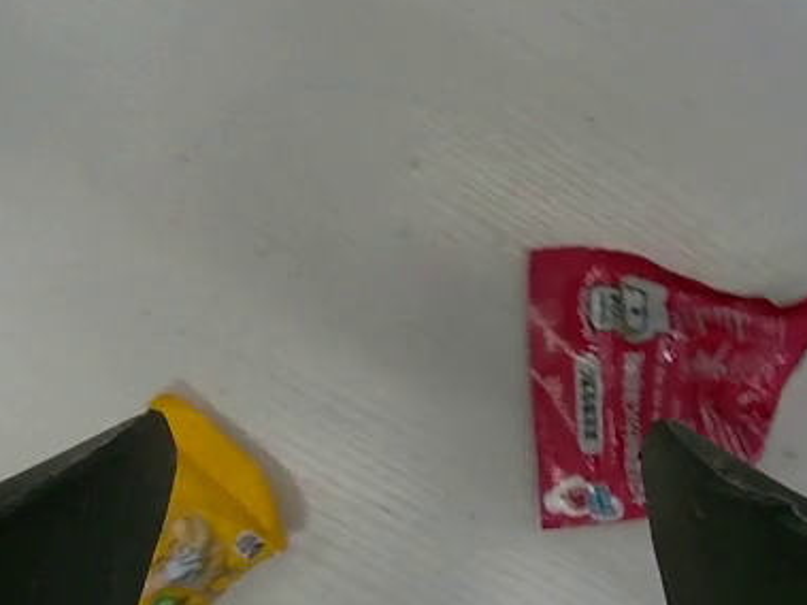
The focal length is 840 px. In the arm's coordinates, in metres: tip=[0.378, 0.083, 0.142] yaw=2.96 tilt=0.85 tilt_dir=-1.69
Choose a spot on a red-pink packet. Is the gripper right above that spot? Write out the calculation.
Red-pink packet: pixel (637, 344)
Going straight down, the gripper lands at: (449, 380)
Offset right in the image ≈ 0.059 m
Offset up in the image ≈ 0.013 m
Image right, in the arm's axes = (cos(yaw), sin(yaw)) = (cos(2.96), sin(2.96)) = (-0.984, 0.181)
Image up, in the arm's axes = (-sin(yaw), cos(yaw)) = (-0.181, -0.984)
Move = offset right × image right + offset up × image up = 0.059 × (-0.984, 0.181) + 0.013 × (-0.181, -0.984) = (-0.060, -0.002) m
Goal = tip + move = (0.378, 0.083) + (-0.060, -0.002) = (0.318, 0.081) m
Distance to move = √((-0.060)² + (-0.002)²) = 0.060 m
Lined up (within 0.02 m)? 0.060 ≥ 0.02, so no
